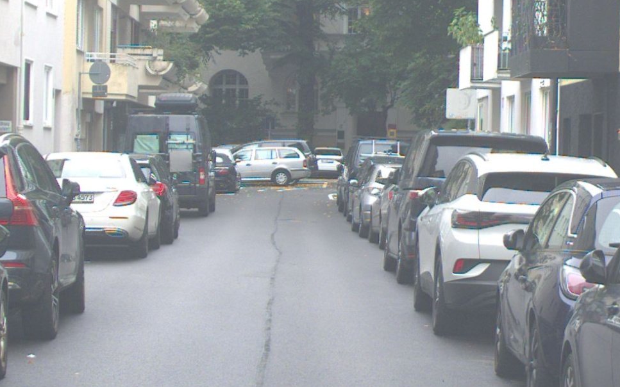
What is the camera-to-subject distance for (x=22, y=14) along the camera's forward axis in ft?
150

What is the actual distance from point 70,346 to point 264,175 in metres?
62.8

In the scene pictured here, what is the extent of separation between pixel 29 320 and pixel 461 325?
3.83 metres

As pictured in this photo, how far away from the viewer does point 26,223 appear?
55.7 ft

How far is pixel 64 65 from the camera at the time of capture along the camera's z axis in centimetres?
5238

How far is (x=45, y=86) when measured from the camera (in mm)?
48575

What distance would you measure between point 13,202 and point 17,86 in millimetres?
31648

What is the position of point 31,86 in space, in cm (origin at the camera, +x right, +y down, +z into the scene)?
(-609, -233, 4808)

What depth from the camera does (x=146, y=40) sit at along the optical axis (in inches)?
2793

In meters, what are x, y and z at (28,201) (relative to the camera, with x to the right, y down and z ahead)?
(-2.18, 0.06, 17.01)

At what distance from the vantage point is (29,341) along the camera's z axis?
14891mm

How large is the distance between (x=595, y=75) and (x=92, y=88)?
21.2 m

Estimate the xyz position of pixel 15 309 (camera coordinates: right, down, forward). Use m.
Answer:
(-1.90, 0.74, 14.18)

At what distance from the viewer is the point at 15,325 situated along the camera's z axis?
47.2ft

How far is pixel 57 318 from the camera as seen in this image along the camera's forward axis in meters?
17.4

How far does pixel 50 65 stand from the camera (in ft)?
167
